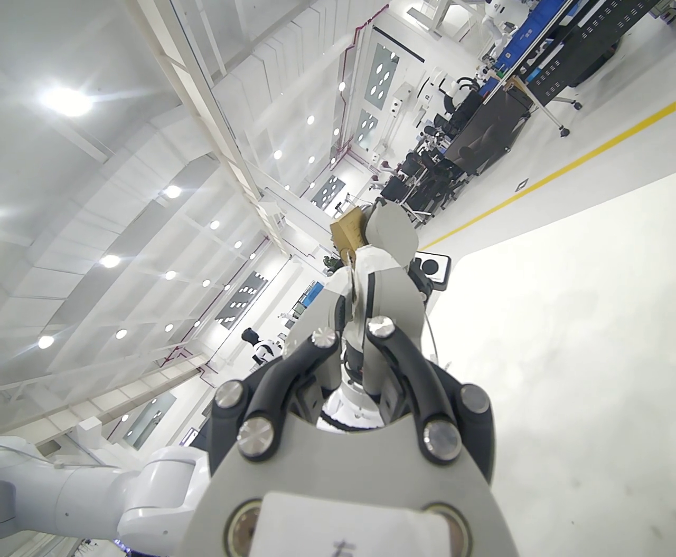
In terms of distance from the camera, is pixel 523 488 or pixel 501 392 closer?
pixel 523 488

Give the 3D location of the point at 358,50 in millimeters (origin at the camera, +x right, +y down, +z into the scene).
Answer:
(507, -4709, 5484)

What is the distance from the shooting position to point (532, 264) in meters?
0.416

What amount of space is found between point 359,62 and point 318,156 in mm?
2356

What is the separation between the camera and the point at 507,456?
0.261m

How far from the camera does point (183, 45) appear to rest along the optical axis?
7.583ft

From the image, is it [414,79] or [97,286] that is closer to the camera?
[97,286]

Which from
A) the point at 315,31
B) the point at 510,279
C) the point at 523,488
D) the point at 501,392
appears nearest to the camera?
the point at 523,488

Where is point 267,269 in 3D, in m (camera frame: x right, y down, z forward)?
(-1.952, 0.200, 7.219)

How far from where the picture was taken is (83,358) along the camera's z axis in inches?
164.06

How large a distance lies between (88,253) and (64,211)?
687mm

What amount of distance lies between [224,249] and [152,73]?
12.591 ft

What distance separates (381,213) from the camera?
0.222m

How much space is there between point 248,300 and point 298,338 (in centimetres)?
732.9

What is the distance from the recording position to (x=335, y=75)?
18.291 feet

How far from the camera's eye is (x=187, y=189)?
13.459 feet

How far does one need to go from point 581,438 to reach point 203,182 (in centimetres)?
510.2

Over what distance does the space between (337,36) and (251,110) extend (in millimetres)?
2475

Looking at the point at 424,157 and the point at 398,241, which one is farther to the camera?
the point at 424,157

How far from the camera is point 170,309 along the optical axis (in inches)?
227.93

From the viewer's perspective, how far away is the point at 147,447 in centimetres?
532.6

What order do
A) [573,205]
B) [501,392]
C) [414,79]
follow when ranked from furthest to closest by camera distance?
[414,79] > [573,205] > [501,392]

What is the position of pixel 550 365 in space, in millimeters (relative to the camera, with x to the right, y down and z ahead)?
(252, 124, 282)
